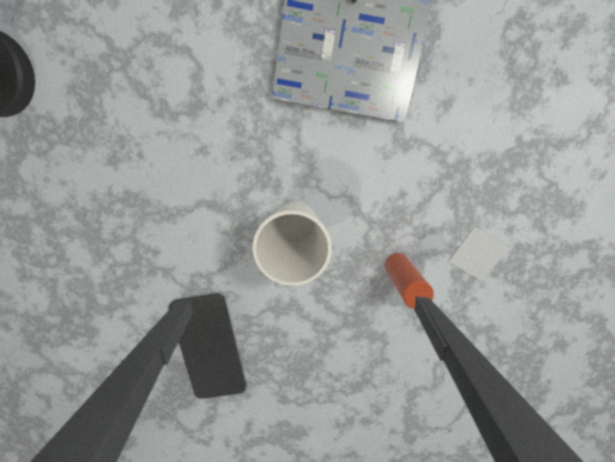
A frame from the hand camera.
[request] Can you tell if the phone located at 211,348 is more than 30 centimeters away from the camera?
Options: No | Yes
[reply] Yes
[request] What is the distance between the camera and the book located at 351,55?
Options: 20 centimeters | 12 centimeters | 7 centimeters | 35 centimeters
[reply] 35 centimeters
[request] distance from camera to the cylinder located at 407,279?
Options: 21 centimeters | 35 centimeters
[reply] 35 centimeters
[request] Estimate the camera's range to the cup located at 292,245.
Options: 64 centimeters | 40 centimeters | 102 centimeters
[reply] 40 centimeters
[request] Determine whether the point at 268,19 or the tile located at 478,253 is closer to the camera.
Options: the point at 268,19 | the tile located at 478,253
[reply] the point at 268,19
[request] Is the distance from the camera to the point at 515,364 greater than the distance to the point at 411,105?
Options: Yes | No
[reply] Yes
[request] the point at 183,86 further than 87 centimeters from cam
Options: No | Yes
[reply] No
